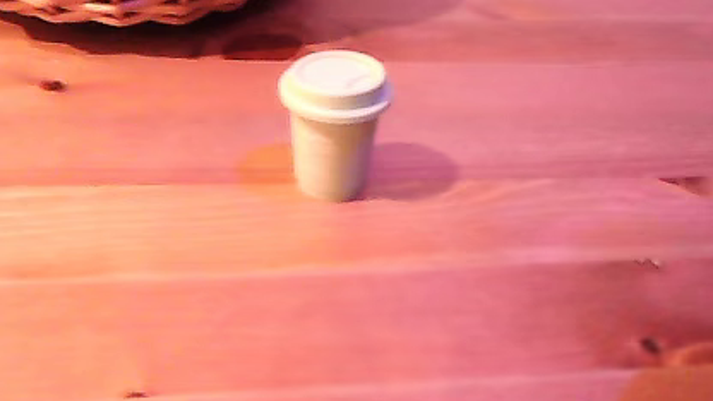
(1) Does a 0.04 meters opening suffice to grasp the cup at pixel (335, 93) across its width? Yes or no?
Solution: Yes.
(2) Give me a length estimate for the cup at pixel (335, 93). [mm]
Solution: Probably 49 millimeters.
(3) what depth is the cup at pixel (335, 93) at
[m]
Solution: Looks like 0.240 meters.
